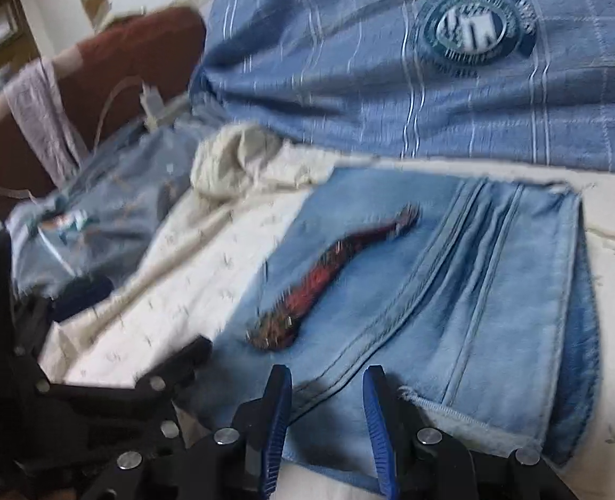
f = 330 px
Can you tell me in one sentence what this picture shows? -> A robot gripper with two blue-tipped fingers is over a bed or similar surface where a folded blue garment lies with a dark red and brown elongated item on top of it.
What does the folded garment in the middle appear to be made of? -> It appears to be made of denim.
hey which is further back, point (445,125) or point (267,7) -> point (267,7)
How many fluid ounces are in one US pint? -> One US pint is 16 US fluid ounces.
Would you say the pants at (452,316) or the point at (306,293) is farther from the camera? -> the point at (306,293)
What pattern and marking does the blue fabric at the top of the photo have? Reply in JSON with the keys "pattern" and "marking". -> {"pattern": "thin pale checked lines", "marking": "round dark and white emblem"}
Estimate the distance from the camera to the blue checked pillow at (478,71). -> 11.6 inches
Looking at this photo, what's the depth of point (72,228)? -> 15.4 inches
